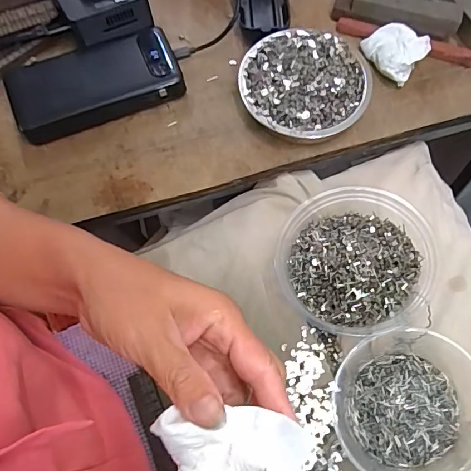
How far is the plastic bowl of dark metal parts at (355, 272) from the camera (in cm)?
38.7
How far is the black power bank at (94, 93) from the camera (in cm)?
41.5
